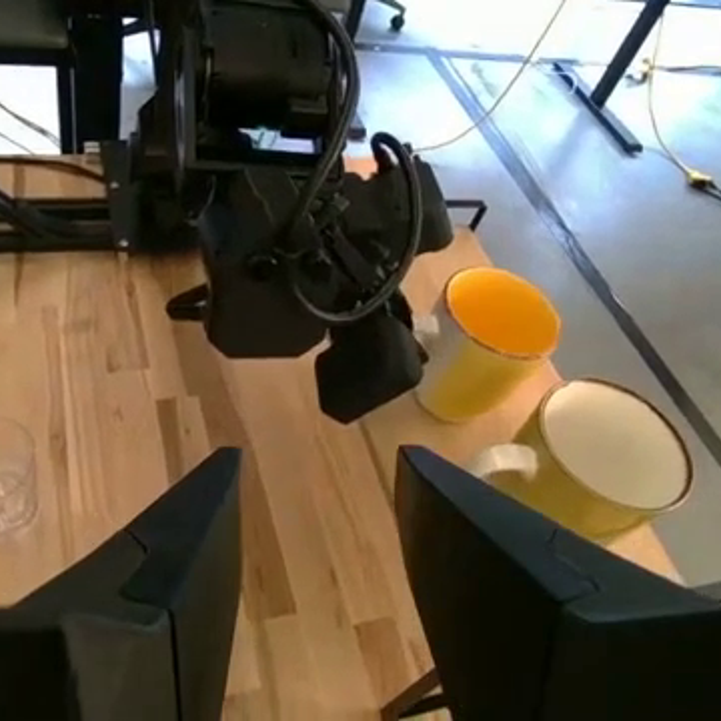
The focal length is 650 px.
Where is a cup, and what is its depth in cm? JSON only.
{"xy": [491, 331], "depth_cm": 45.9}
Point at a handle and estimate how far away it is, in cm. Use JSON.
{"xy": [509, 457], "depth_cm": 37.7}
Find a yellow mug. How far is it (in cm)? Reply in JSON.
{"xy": [595, 461], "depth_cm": 37.2}
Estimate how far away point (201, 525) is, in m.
0.076
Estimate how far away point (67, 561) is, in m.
0.539
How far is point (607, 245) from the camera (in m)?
2.524
